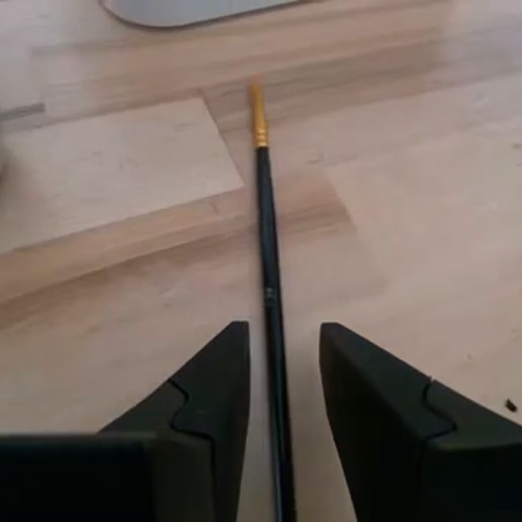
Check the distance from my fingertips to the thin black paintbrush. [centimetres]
1.9

